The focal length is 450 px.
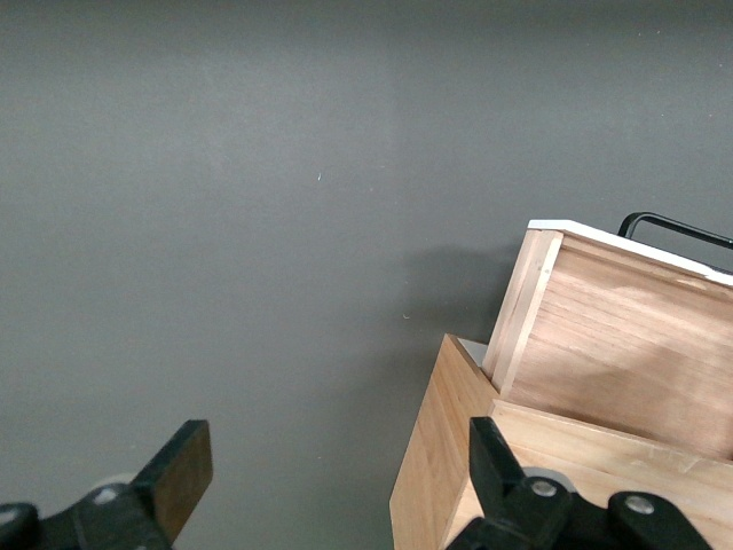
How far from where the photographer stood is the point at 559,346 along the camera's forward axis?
46.4cm

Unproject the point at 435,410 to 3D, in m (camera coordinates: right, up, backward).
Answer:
(0.078, -0.155, -0.525)

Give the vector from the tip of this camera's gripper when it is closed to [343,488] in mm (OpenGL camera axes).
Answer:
(-27, -227, -449)

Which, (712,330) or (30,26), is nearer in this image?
(712,330)

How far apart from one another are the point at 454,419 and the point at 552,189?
12.09 inches

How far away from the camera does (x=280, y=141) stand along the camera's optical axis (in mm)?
530

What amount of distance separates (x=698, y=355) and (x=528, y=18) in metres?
0.423

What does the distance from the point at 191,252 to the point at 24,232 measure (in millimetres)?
203

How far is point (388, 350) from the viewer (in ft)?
1.901

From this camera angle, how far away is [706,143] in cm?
54.5

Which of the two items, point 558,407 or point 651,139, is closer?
point 558,407

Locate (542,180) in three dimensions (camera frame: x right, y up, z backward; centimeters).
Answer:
(21.3, 12.3, -54.8)

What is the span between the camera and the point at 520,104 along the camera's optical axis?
1.743 ft

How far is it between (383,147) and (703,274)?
0.351m

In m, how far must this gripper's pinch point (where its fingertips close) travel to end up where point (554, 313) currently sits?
0.357

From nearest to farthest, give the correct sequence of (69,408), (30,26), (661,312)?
1. (661,312)
2. (30,26)
3. (69,408)

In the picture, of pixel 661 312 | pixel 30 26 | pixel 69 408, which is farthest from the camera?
pixel 69 408

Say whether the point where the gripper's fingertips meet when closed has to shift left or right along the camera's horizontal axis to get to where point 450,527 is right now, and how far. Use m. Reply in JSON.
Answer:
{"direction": "right", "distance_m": 0.081}

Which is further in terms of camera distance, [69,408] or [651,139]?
[69,408]

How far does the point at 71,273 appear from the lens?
1.800 ft

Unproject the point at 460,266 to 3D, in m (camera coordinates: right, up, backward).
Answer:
(0.115, 0.017, -0.563)

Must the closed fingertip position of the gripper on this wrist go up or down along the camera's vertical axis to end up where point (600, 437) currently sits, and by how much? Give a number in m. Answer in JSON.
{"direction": "down", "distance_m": 0.072}

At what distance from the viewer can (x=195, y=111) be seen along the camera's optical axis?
52.1 centimetres

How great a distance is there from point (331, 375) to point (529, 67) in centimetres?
45.2

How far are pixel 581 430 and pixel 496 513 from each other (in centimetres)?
31.8

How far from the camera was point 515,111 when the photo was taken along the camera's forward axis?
0.533 metres

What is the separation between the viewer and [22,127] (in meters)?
0.518
